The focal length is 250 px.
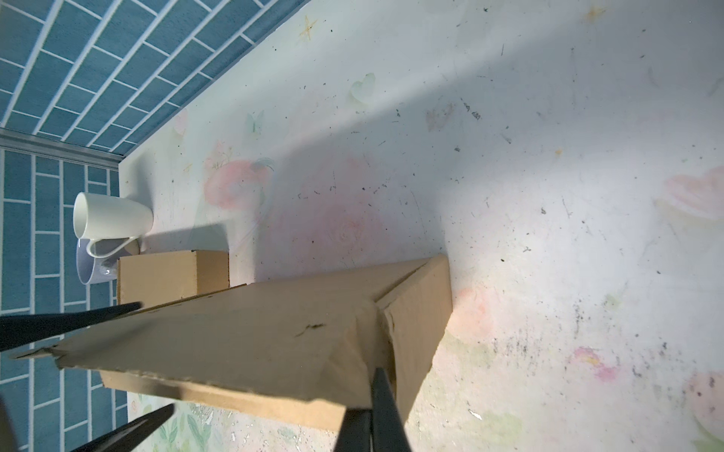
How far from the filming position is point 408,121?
27.5cm

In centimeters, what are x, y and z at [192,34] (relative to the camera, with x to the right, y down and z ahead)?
(-28.2, -30.3, 40.8)

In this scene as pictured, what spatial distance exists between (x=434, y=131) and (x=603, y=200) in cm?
15.0

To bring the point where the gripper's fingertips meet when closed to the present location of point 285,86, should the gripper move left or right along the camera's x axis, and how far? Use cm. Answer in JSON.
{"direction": "left", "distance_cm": 11.9}

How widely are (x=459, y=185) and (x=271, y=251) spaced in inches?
10.65

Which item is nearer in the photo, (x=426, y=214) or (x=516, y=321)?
(x=516, y=321)

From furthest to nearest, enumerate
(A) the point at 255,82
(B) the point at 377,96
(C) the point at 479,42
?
(A) the point at 255,82 → (B) the point at 377,96 → (C) the point at 479,42

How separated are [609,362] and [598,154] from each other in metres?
0.149

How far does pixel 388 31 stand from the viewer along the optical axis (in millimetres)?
291

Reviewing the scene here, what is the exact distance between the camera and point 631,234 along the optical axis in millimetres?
188

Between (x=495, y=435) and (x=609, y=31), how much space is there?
325 millimetres

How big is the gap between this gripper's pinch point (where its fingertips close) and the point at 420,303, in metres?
0.064

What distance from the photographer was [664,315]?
0.178 metres

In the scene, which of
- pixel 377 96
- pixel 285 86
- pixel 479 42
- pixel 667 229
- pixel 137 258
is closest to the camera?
pixel 667 229

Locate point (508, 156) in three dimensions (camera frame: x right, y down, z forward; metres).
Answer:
(0.125, -0.067, 0.228)

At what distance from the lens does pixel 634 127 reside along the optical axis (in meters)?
0.189

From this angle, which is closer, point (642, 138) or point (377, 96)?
point (642, 138)

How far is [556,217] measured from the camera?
21.0 cm

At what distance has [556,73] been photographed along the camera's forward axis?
0.700 feet

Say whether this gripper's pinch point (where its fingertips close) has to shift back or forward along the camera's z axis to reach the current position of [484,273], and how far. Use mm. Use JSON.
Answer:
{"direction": "forward", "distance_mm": 140}

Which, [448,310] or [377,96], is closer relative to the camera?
[448,310]

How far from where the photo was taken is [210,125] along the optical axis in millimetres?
460

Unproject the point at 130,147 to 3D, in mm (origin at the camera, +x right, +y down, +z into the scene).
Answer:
(-624, -220, 668)

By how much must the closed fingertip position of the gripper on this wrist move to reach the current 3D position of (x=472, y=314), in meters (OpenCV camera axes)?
(0.098, 0.017, 0.144)

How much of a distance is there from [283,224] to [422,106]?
0.230m

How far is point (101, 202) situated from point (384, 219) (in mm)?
562

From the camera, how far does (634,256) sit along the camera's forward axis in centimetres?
18.6
